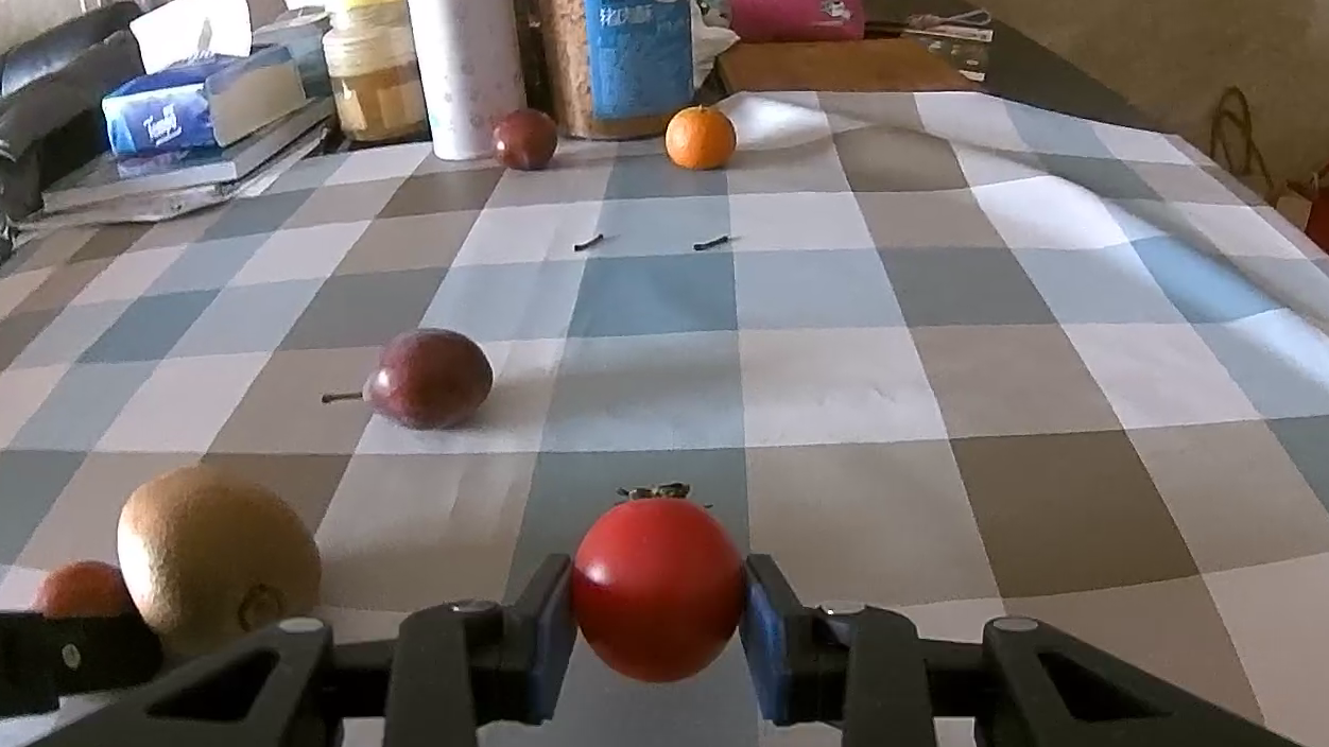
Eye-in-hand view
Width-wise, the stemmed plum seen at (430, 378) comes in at 0.037 m.
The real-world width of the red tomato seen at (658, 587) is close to 0.031 m.
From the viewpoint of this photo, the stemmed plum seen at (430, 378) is 0.243 m away.
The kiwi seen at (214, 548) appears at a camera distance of 0.165 m.
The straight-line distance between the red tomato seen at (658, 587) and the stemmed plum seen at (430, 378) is 0.144 m.
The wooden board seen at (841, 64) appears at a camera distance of 0.546 m.
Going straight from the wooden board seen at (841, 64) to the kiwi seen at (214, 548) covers 0.526 m.
